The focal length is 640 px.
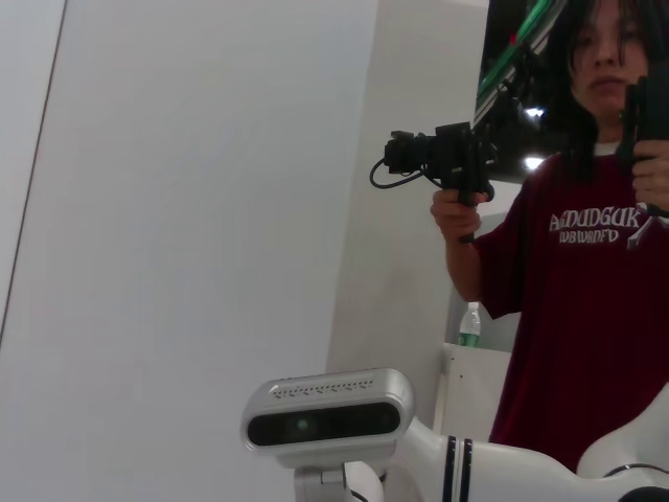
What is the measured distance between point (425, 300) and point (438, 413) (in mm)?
340

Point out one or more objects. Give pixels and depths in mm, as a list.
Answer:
- person [584, 281]: 1039 mm

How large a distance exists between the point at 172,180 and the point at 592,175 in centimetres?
69.0

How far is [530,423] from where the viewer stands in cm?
106.1

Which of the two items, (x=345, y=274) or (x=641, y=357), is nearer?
(x=641, y=357)

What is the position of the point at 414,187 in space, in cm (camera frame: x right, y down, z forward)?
(27.0, -20.7, 197.9)

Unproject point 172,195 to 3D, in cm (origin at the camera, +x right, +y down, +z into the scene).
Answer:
(-19.7, -7.5, 81.3)

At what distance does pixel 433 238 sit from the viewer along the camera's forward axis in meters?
1.98

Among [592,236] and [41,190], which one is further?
[592,236]

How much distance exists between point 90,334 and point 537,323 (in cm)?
72.0

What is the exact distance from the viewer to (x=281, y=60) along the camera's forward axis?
84.9 cm

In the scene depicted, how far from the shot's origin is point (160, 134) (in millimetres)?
816

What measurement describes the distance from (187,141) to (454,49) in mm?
1413

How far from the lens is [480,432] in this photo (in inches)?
71.04

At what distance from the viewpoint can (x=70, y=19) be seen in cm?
80.6

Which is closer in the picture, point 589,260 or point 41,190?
point 41,190

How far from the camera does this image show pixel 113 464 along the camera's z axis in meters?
0.78

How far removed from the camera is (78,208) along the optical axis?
79.2 centimetres
